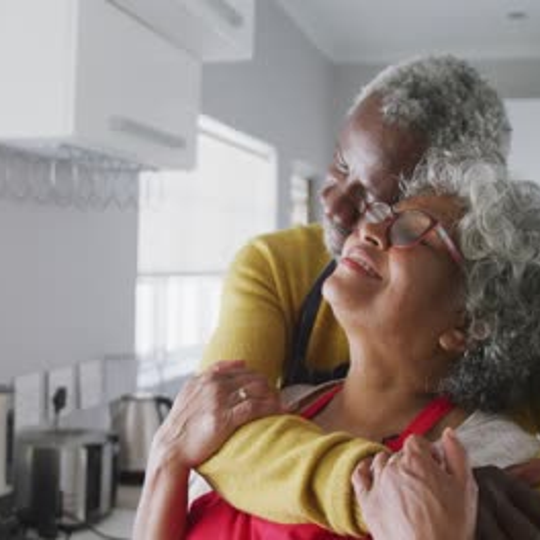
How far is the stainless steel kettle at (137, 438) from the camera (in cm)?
252.5
